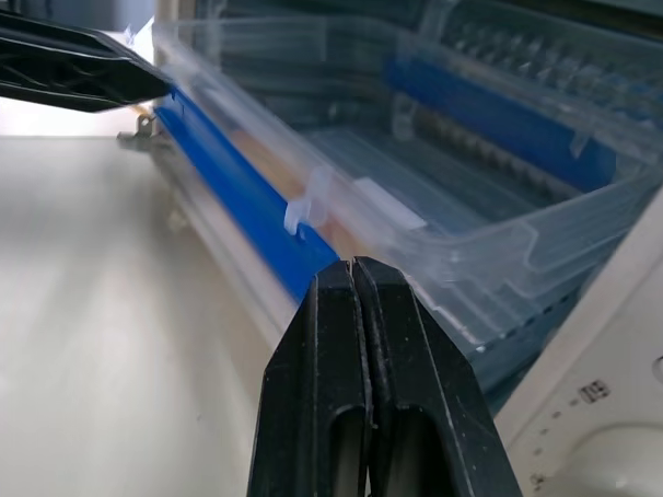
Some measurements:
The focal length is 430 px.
Q: How far into the scene is the blue clip at x=247, y=200, counting from the camera in millimetres? Just the number.
A: 154
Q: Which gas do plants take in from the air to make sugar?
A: carbon dioxide
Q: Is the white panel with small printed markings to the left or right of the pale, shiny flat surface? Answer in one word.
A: Right
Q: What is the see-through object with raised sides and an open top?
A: a clear plastic bin
Q: Between the surface at x=606, y=365 and the surface at x=144, y=451, what's the distance in millimetres? Just the number.
A: 155
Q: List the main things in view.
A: black gripper fingers, clear plastic bin, blue strips, pale surface, white panel
Q: distance the surface at x=217, y=469 and the blue clip at x=247, y=200
Give it in millimetres. Just the number.
A: 100
